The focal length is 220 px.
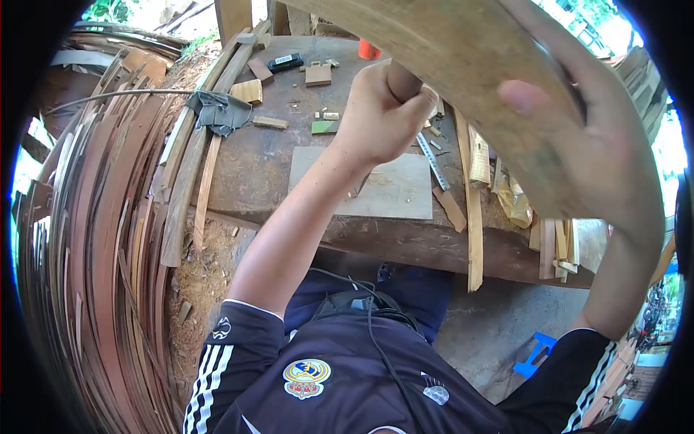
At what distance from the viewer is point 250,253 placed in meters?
0.249

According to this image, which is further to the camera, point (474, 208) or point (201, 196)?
point (474, 208)

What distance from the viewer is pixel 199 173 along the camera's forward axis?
0.455 m

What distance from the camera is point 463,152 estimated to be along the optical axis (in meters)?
0.506

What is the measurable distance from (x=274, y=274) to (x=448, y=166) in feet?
1.561

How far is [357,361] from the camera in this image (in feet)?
0.886

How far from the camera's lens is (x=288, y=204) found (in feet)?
0.747

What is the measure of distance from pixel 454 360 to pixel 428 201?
1164 mm

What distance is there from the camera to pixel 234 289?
0.255 m

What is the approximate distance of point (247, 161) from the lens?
18.65 inches

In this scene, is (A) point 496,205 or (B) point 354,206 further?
(A) point 496,205

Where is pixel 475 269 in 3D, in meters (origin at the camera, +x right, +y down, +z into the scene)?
(0.286, 0.105, 0.447)

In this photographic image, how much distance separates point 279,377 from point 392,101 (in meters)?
0.310

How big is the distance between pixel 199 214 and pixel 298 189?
0.348 meters

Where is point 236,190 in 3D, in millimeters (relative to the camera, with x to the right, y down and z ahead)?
(-264, -77, 458)

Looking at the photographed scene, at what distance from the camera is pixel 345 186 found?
0.691 feet

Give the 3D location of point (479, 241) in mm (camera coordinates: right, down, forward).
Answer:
(299, 40, 458)

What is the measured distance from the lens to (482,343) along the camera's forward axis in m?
1.099

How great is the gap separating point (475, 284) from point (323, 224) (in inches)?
15.69

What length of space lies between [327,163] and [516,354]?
1.784 m
